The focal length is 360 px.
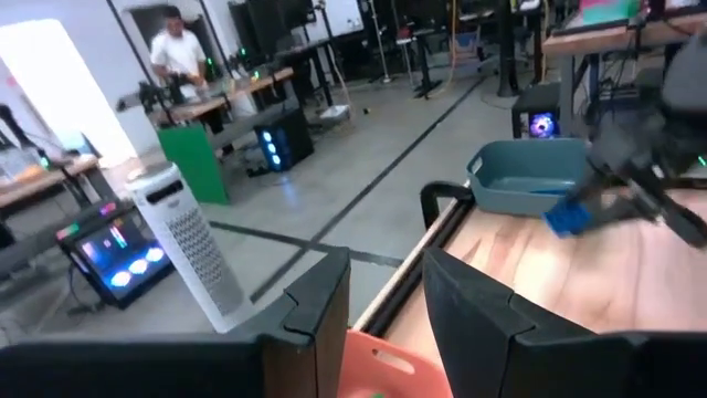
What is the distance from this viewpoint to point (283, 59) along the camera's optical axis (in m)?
4.202

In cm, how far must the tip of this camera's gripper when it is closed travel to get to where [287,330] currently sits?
5.5

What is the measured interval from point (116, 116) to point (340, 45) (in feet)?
10.374

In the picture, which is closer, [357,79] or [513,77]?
[513,77]

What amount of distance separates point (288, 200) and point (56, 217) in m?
1.707

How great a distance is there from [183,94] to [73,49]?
1567mm

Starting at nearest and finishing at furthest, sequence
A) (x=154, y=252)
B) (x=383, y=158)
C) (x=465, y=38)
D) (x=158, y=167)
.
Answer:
1. (x=158, y=167)
2. (x=154, y=252)
3. (x=383, y=158)
4. (x=465, y=38)

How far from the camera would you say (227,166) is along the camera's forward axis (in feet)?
13.364

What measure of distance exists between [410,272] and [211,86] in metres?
3.722

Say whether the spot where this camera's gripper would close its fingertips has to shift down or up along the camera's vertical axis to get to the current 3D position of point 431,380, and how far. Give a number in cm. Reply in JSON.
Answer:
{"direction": "down", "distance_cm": 13.8}

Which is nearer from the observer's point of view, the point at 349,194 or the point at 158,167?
the point at 158,167

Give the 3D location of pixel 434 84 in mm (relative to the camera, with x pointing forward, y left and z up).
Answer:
(5405, -1183, 1782)

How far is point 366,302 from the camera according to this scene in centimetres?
177.8

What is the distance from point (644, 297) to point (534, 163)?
1.016 feet

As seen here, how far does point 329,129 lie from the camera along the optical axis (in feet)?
15.688

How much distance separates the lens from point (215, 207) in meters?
3.454

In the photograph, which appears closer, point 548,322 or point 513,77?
point 548,322

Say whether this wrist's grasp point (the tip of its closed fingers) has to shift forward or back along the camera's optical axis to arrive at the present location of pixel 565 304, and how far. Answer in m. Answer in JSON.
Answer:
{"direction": "forward", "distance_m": 0.308}

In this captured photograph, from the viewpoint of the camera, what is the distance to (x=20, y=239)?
2.403 meters

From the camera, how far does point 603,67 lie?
3099mm

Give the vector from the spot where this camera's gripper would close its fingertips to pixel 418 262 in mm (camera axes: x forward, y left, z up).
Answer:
(422, -81, -70)

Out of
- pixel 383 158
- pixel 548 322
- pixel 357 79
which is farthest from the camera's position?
pixel 357 79

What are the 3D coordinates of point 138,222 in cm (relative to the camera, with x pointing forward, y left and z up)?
(251.3, 154.2, -14.4)

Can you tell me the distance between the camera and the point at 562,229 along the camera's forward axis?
1.439 ft

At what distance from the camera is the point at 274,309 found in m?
0.067

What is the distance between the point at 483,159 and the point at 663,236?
0.289m

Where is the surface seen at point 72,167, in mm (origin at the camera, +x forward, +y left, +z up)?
(2347, 1885, 231)
